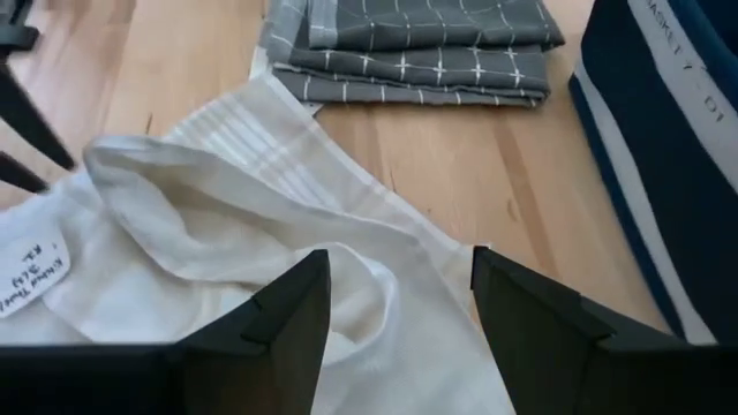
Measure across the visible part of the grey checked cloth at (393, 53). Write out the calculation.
Physical size: about 23.7 cm
Opposite edges: (266, 53), (542, 53)
Apparent size = 542 - 266 = 276 px
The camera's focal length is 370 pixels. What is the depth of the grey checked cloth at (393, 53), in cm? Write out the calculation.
Depth = focal length * physical size / apparent size = 370 * 23.7 / 276 = 31.8 cm
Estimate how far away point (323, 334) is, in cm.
9.7
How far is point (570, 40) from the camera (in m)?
0.352
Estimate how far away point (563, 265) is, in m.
0.248
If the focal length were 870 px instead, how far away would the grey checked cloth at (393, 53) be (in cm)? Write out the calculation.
Depth = focal length * physical size / apparent size = 870 * 23.7 / 276 = 74.7 cm
